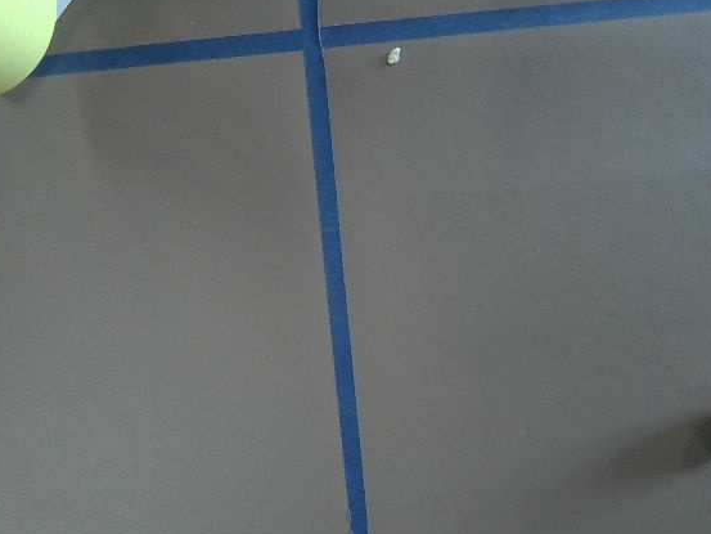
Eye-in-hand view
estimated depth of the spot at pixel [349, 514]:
32.8cm
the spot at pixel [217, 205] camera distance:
30.1cm
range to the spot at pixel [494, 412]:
32.2cm
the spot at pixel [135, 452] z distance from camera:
31.8cm
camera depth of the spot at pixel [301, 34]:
29.0cm
